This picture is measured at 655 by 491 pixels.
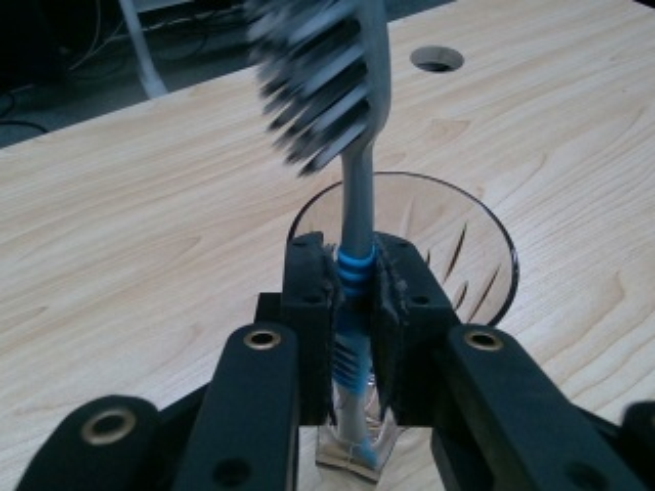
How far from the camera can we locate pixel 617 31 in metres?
0.46

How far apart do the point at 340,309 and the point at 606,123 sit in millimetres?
363

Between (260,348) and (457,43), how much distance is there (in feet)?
1.49

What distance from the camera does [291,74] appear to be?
0.249 feet

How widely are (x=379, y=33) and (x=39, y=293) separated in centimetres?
26.8

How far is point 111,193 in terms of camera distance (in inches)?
12.29

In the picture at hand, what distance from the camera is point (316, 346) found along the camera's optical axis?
81mm

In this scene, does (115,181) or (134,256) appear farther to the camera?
(115,181)

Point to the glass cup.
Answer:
(451, 244)

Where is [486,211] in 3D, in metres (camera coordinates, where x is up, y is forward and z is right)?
(0.012, 0.164, 0.057)

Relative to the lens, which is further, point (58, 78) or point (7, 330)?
point (58, 78)

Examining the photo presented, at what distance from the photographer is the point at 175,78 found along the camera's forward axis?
1.62 m

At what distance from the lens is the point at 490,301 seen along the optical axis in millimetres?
160

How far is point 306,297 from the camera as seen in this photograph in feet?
0.27

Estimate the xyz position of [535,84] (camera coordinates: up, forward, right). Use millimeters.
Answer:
(142, 400, 182)

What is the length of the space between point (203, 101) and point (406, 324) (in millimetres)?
359

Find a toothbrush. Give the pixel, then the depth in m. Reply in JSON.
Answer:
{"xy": [351, 154], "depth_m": 0.085}

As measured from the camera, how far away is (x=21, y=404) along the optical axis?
21.6 cm

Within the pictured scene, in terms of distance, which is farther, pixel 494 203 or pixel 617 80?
pixel 617 80
